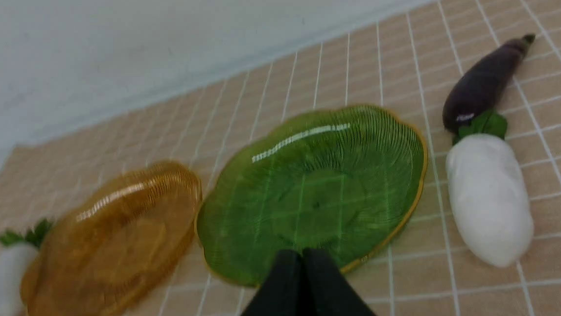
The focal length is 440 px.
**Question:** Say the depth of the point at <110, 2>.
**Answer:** 0.756 m

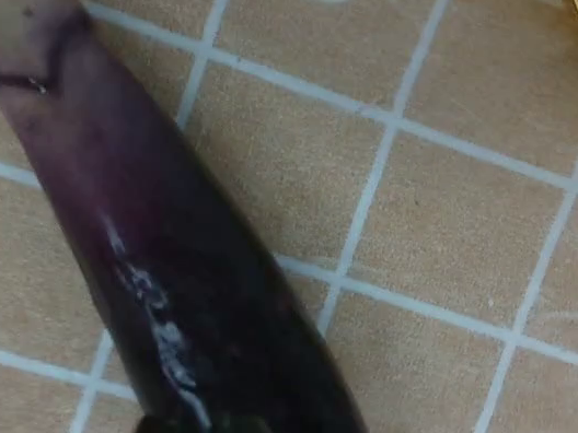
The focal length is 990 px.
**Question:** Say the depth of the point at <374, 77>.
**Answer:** 0.231 m

